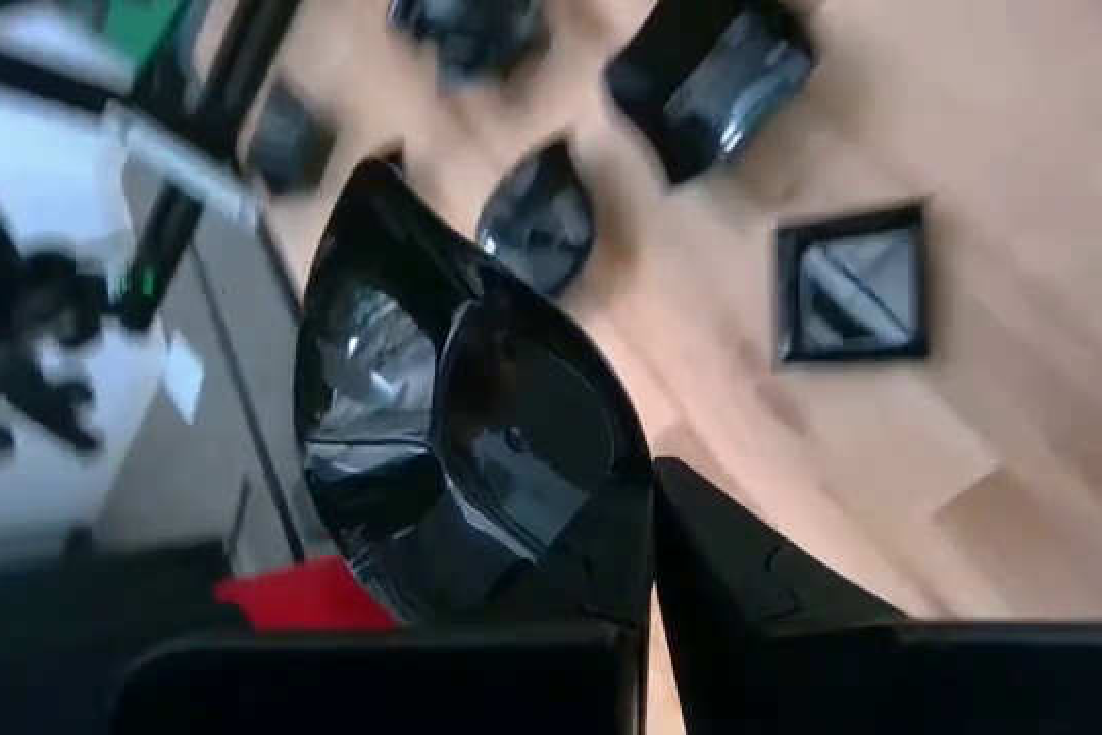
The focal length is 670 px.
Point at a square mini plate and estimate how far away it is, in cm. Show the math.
Location: (852, 258)
Endpoints: (778, 285), (925, 280)
Size in the image = √((925 − 778)² + (285 − 280)²) = 147 px
Actual size ≈ 5.8 cm
Depth = focal length × actual size ÷ size in the image = 670 × 5.8 ÷ 147 = 26.4 cm
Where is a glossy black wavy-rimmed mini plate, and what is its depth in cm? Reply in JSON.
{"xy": [715, 62], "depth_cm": 28.8}
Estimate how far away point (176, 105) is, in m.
0.625
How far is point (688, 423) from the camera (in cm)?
31.8
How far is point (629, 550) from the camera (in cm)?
7.2
